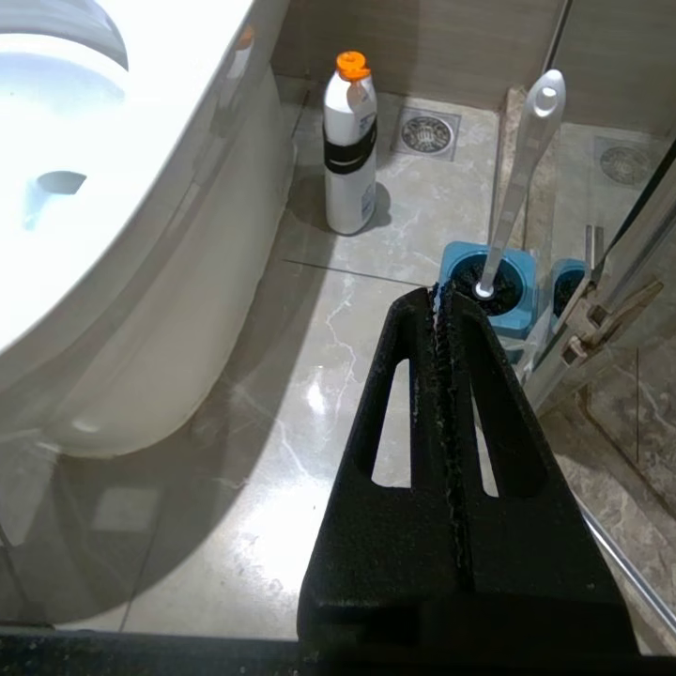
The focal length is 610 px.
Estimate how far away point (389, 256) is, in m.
0.843
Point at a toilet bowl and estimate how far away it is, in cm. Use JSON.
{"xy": [22, 142], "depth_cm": 59.1}
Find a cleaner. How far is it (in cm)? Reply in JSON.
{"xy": [352, 90], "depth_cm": 64.5}
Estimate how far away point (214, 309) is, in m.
0.709
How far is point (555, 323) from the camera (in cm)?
55.3
